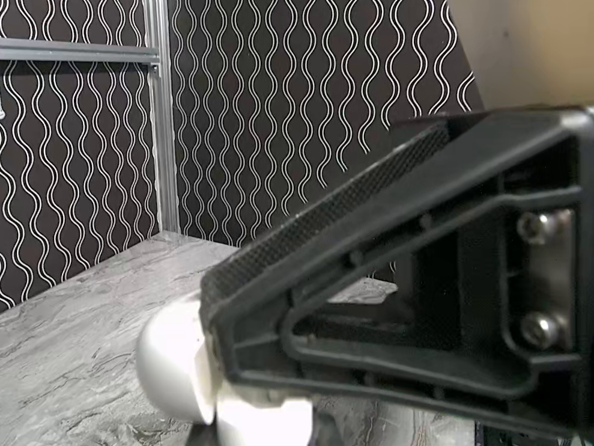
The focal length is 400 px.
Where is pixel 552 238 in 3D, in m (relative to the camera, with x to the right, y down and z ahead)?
(0.051, 0.003, 0.085)

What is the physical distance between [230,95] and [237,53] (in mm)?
85

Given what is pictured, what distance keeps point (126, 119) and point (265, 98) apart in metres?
0.321

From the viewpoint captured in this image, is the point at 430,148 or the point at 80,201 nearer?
the point at 430,148

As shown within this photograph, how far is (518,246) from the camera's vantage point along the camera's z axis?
9.0 cm

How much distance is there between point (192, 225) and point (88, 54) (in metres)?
0.447

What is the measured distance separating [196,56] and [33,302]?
0.577m

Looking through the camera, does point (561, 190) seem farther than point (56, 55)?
No

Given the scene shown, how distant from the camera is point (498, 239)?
3.43 inches

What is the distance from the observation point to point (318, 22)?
75.6 centimetres

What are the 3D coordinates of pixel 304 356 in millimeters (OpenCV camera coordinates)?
(1, 26, 86)

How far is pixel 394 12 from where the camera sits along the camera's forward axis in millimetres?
698

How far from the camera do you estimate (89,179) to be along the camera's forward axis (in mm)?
815

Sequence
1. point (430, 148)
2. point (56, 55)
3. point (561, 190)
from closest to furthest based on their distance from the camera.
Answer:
point (561, 190) → point (430, 148) → point (56, 55)

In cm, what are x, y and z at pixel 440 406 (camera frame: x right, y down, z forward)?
(3.1, 3.8, 9.3)

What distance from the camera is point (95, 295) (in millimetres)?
709

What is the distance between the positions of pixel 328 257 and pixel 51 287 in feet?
2.627

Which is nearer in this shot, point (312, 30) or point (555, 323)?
point (555, 323)

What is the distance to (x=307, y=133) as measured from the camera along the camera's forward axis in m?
0.831

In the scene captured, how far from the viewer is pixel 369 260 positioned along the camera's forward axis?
0.085m

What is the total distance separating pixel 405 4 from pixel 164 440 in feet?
2.308

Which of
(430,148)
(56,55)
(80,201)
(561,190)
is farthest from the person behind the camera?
(80,201)

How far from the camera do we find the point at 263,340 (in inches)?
3.37
